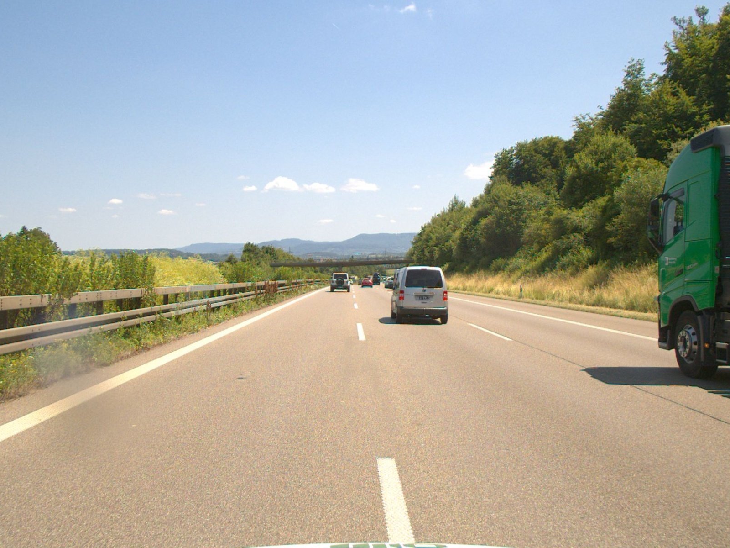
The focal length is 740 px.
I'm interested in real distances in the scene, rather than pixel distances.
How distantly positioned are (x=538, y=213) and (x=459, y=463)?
76840 mm

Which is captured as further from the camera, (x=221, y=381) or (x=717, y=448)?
(x=221, y=381)

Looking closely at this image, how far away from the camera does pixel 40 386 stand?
9502 millimetres

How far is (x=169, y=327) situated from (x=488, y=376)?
27.4 ft

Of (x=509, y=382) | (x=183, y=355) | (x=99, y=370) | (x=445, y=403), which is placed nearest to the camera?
(x=445, y=403)

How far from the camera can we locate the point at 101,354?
476 inches

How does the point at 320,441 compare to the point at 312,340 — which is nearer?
the point at 320,441

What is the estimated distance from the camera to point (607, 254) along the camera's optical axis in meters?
53.2

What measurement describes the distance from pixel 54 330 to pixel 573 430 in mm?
7857

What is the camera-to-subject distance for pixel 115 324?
1393cm

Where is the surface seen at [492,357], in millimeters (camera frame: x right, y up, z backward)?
(2429, -1521, -14087)

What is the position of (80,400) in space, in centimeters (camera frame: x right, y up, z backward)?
(-343, -145, -882)

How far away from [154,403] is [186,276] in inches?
632

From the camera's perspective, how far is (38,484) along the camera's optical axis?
530 cm

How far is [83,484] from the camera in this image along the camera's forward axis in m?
5.32

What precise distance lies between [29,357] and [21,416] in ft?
7.38

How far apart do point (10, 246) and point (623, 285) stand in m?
36.6

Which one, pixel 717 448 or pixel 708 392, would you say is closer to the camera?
pixel 717 448

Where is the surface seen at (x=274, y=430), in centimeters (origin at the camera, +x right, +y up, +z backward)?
(-89, -147, -723)

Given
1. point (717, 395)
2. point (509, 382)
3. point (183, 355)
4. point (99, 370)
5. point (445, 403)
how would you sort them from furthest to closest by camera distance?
point (183, 355)
point (99, 370)
point (509, 382)
point (717, 395)
point (445, 403)

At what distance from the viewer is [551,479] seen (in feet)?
18.8

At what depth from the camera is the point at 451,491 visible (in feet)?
17.3

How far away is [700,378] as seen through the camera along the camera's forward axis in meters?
11.4
